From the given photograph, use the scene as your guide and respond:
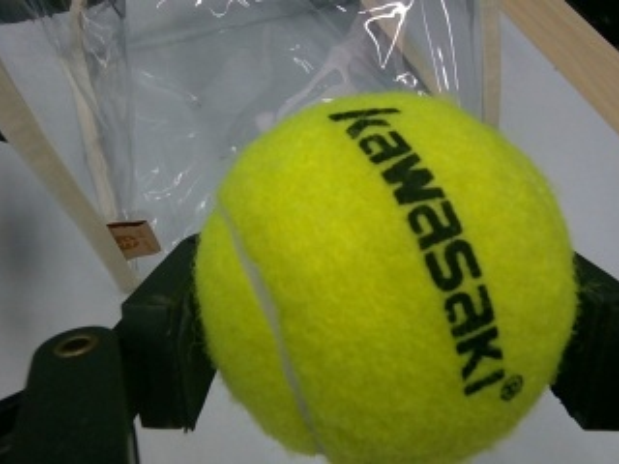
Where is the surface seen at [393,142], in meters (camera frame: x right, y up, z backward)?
(0.012, 0.013, -0.060)

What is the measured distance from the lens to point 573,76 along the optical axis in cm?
35.7

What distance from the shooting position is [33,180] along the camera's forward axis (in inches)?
11.05

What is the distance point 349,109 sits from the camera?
6.7 cm

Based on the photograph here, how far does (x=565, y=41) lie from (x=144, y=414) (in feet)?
1.50

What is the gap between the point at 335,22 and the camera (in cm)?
35.5

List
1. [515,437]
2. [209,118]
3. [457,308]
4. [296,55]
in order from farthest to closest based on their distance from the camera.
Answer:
[296,55]
[209,118]
[515,437]
[457,308]

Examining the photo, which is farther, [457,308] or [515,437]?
[515,437]

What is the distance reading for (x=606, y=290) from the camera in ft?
0.23

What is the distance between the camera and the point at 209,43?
0.34m

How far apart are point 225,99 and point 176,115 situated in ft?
0.12

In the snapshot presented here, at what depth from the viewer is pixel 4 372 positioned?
0.23 meters

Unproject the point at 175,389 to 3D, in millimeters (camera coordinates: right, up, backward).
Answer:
(-23, -27, -72)

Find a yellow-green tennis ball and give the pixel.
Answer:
[387, 281]

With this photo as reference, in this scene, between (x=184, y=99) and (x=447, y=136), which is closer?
(x=447, y=136)

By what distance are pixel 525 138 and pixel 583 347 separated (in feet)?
0.88

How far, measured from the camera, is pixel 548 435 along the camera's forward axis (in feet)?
0.69

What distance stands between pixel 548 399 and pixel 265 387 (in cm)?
21.8
